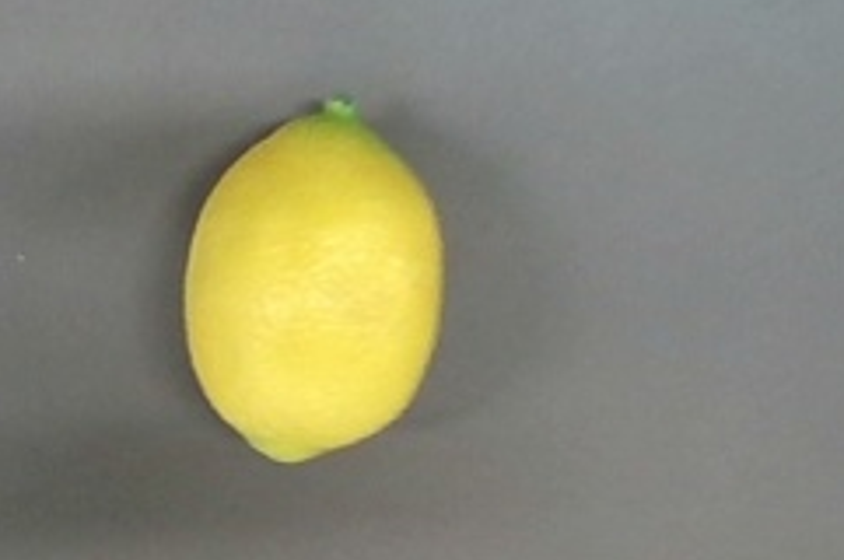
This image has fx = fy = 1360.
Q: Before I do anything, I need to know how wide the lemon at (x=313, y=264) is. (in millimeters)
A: Approximately 71 millimeters
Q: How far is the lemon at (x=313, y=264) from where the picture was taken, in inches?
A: Approximately 13.2 inches
